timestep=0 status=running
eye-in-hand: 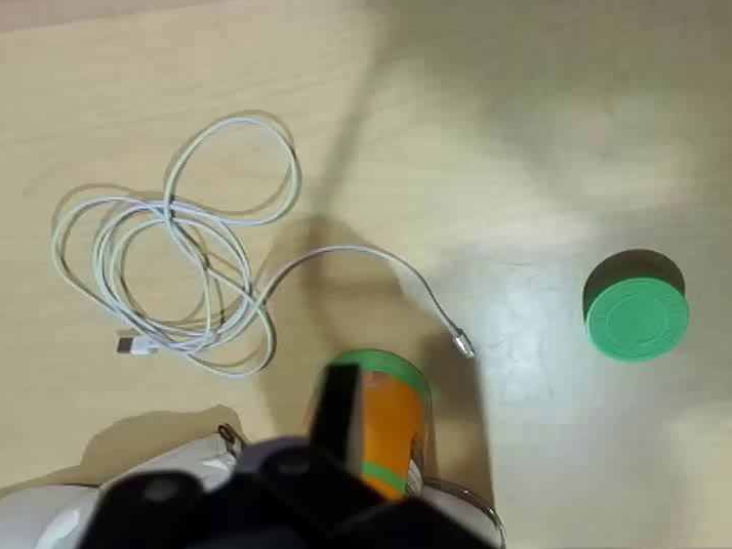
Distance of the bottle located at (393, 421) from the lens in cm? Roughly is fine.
Roughly 50 centimeters
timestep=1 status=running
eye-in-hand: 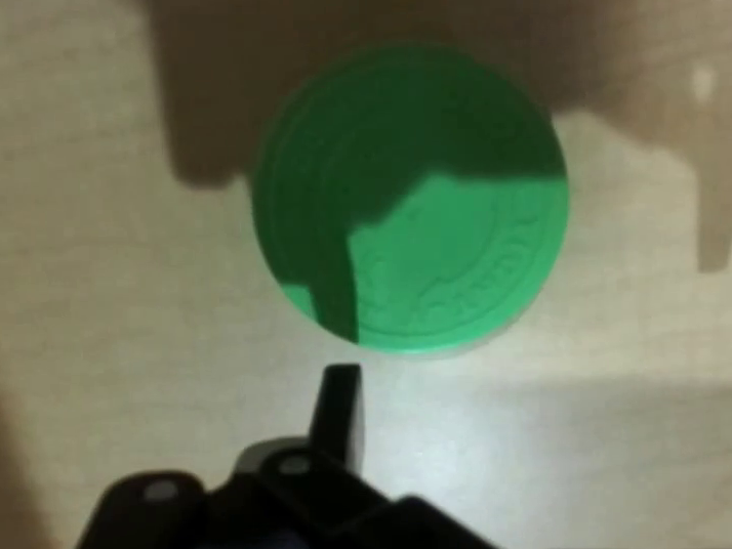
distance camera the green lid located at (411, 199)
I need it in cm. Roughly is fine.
Roughly 17 centimeters
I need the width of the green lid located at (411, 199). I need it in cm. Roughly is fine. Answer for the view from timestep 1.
Roughly 7 centimeters
